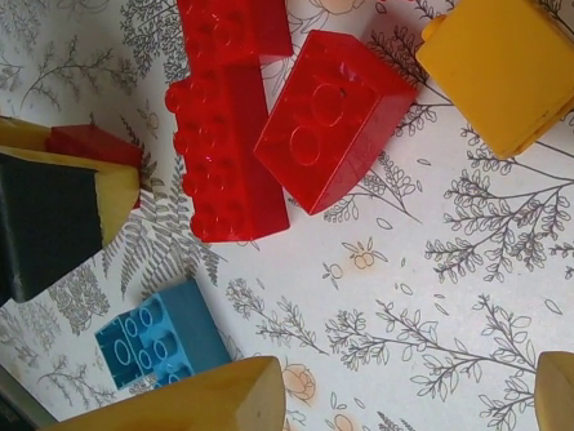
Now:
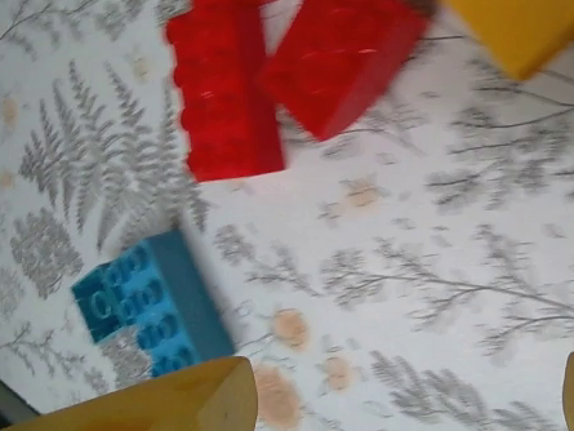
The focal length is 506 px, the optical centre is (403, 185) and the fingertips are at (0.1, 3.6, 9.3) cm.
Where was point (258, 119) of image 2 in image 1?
[255, 184]
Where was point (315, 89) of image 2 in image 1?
[306, 161]
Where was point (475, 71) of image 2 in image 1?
[468, 140]
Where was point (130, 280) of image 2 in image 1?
[147, 332]
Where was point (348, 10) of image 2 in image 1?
[334, 85]
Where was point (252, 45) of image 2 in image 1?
[248, 110]
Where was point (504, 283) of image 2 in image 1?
[505, 355]
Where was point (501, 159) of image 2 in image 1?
[496, 231]
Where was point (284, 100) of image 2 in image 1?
[276, 172]
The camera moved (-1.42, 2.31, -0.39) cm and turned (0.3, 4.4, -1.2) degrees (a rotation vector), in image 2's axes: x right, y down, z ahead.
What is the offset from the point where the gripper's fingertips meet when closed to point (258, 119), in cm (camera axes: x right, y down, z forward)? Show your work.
In image 1: (255, 184)
Lens distortion: small
Without the rotation = (255, 184) rotated by (-0.3, -4.4, 1.2) degrees = (212, 183)
Shift in y = 183 - 119 = 64 px
Pixels from centre = 183 - 185 = -2 px
Depth = (focal length * move down - pixels from centre * move ahead) / shift = (506 * 2.31 - (-2) * (-0.39)) / 64 = (1168.86 - 0.78) / 64 = 1168.08 / 64 = 18.3 cm
Right of the camera = (x - centre x) * depth / focal length = (258 - 403) * 18.3 / 506 = -5.2 cm
Down from the camera = (y - centre y) * depth / focal length = (119 - 185) * 18.3 / 506 = -2.4 cm
From the fingertips = (right, down, depth) - fingertips = (-5.2, -2.4, 18.3) - (0.1, 3.6, 9.3) = (-5.3, -6.0, 9.0) cm
Is that point where the fingertips would close? no
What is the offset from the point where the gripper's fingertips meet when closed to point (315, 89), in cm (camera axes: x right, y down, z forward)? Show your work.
In image 1: (306, 161)
Lens distortion: small
Without the rotation = (306, 161) rotated by (-0.3, -4.4, 1.2) degrees = (266, 161)
Shift in y = 161 - 89 = 72 px
Pixels from centre = 161 - 185 = -24 px
Depth = (focal length * move down - pixels from centre * move ahead) / shift = (506 * 2.31 - (-24) * (-0.39)) / 72 = (1168.86 - 9.36) / 72 = 1159.5 / 72 = 16.1 cm
Right of the camera = (x - centre x) * depth / focal length = (315 - 403) * 16.1 / 506 = -2.8 cm
Down from the camera = (y - centre y) * depth / focal length = (89 - 185) * 16.1 / 506 = -3.1 cm
From the fingertips = (right, down, depth) - fingertips = (-2.8, -3.1, 16.1) - (0.1, 3.6, 9.3) = (-2.9, -6.7, 6.8) cm
Is that point where the fingertips would close? no
